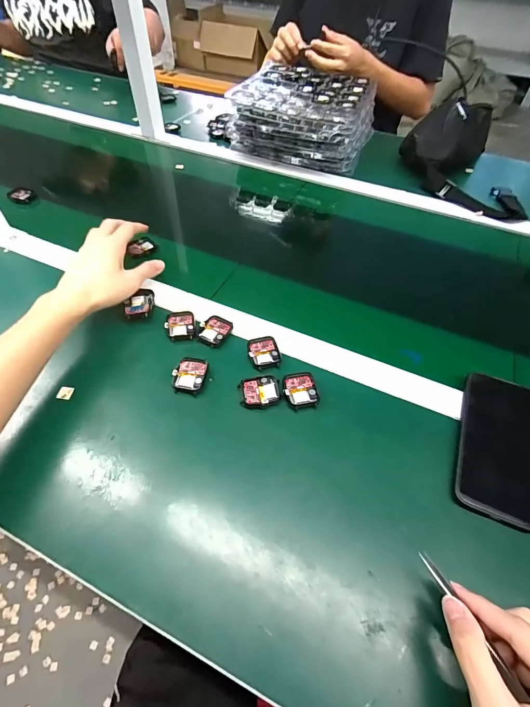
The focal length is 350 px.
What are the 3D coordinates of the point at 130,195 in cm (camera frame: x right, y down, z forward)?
(-58.8, -69.1, 155.0)

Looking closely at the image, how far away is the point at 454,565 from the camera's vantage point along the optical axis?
0.329 meters

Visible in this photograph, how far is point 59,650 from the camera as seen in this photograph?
2.751 ft

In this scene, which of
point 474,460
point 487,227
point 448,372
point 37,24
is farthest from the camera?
point 37,24

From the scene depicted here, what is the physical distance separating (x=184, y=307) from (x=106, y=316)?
0.337 ft

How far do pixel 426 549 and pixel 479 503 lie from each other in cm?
6.7

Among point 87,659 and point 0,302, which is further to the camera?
point 87,659

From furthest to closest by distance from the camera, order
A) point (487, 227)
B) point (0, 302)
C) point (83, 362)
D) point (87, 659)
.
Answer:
1. point (87, 659)
2. point (487, 227)
3. point (0, 302)
4. point (83, 362)

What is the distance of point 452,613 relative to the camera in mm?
262

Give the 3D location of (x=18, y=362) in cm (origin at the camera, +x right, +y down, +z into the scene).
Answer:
(-24.6, 0.9, 35.4)

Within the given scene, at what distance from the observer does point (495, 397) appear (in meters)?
0.396

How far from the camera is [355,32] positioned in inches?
37.61

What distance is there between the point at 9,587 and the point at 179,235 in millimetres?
1046

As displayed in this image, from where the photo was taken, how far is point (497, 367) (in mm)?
468

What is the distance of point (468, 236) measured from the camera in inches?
29.06

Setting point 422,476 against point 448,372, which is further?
point 448,372

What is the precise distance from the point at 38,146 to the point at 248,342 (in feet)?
4.569

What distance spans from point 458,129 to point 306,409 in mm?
727

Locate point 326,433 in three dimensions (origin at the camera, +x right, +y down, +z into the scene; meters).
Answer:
(0.070, 0.091, 0.400)

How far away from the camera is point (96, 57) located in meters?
1.176

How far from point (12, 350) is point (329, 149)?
674 millimetres

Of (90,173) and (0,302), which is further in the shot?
(90,173)

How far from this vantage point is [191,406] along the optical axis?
0.406 m
